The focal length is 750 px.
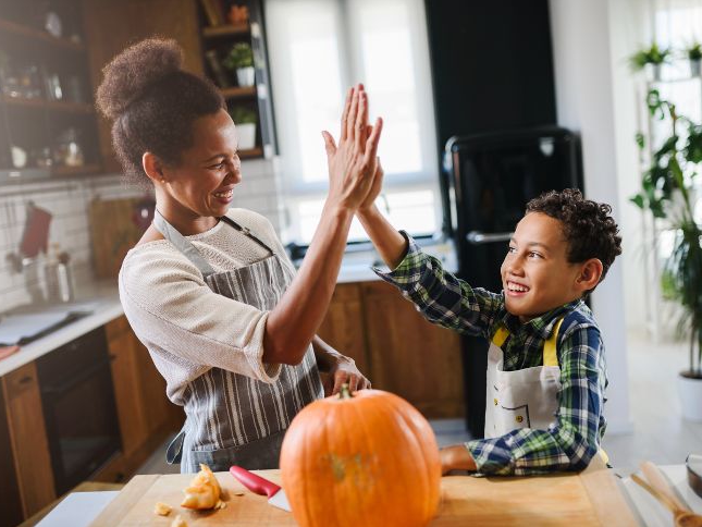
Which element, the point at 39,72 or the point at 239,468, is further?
the point at 39,72

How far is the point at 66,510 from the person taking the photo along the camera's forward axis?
1194mm

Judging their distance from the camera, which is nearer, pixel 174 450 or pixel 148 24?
pixel 174 450

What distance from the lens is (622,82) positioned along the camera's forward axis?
17.1 feet

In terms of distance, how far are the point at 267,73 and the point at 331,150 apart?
372 cm

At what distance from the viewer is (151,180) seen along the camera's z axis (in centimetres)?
122

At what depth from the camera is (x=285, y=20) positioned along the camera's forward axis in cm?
456

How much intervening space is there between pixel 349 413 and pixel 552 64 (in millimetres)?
3697

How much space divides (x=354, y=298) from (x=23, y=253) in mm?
1614

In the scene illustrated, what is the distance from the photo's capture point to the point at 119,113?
1.19 meters

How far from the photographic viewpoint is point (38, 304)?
3599 millimetres

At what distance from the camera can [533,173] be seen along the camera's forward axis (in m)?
3.44

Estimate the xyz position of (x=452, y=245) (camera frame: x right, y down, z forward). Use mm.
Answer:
(587, -104, 4350)

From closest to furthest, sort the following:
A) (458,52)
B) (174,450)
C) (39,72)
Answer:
(174,450) < (39,72) < (458,52)

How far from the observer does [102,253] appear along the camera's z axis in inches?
165

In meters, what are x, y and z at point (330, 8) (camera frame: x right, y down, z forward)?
(-0.13, -1.55, 4.55)

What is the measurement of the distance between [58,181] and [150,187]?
9.81 feet

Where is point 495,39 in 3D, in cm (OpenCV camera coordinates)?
(81, -125, 420)

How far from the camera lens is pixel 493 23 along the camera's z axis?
419 centimetres

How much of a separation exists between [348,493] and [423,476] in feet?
0.31

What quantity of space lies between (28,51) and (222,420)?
2974 mm

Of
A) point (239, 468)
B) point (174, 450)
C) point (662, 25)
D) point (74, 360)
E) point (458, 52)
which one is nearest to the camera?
point (239, 468)

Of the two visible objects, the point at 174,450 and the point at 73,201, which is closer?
the point at 174,450
